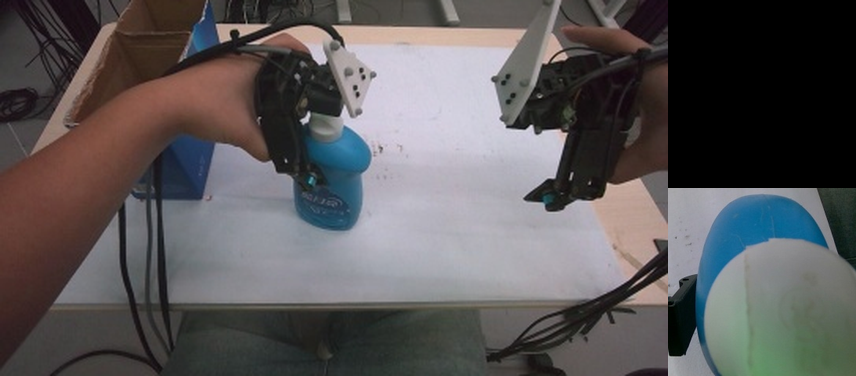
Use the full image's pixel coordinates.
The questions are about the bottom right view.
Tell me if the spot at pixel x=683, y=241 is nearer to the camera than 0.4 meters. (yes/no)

yes

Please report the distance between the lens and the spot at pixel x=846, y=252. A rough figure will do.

It's about 32 centimeters away.

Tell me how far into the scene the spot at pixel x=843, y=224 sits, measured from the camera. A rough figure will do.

It's about 31 centimeters away.

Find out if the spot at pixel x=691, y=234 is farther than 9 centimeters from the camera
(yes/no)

yes

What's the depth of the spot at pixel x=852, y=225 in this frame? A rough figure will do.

Depth: 31 centimeters.

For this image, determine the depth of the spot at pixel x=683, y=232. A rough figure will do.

Around 21 centimeters.

